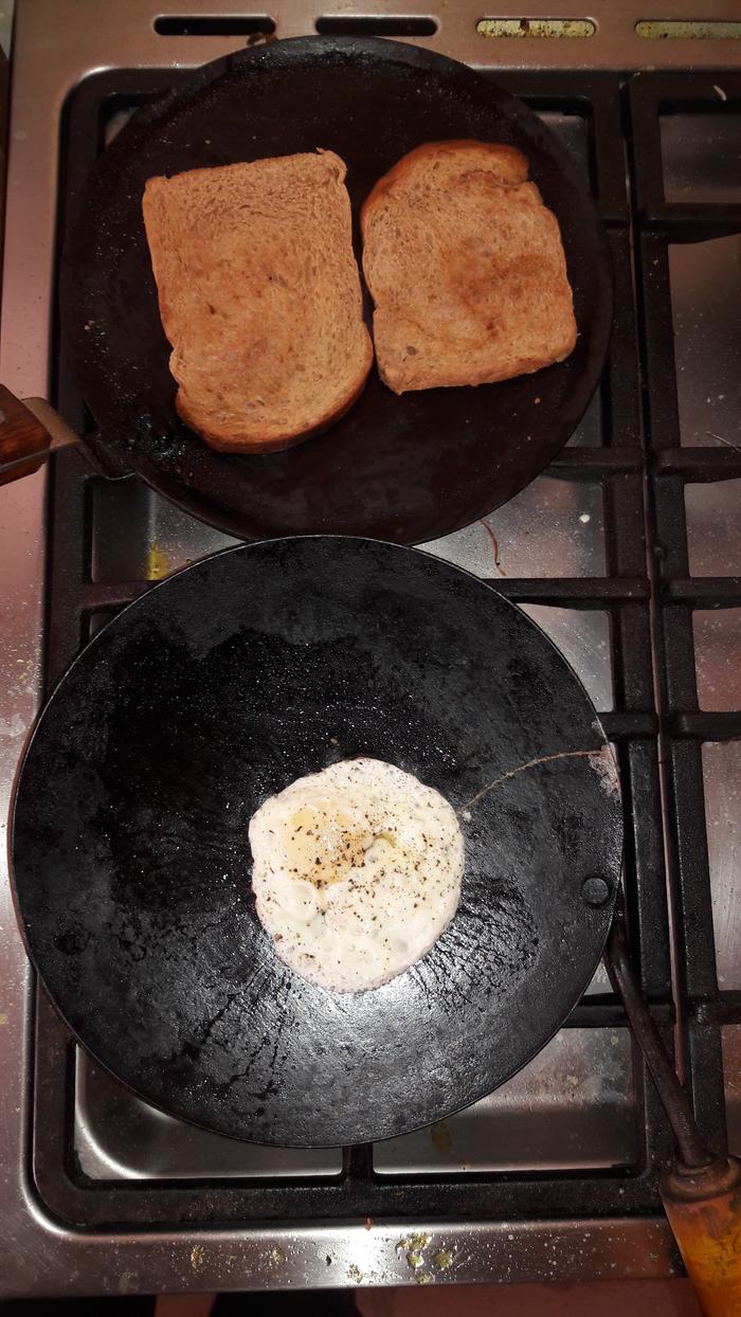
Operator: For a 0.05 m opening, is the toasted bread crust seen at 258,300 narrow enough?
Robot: no
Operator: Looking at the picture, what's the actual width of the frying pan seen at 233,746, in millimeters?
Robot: 247 mm
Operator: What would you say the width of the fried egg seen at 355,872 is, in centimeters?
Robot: 8.8 cm
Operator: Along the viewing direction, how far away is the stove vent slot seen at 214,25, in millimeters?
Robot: 572 mm
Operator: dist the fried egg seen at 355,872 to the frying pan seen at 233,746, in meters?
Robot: 0.074 m
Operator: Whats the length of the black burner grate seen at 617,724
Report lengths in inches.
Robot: 19.7 in
